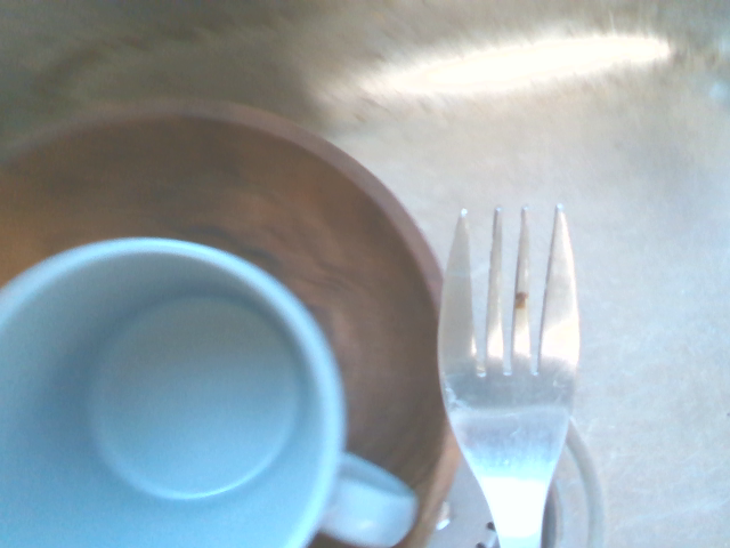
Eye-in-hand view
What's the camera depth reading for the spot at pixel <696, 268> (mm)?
~274 mm
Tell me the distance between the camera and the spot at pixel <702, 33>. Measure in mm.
~279 mm
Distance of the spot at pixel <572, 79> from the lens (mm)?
~279 mm
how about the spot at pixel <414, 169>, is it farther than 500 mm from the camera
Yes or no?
no
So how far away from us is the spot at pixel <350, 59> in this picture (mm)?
~277 mm
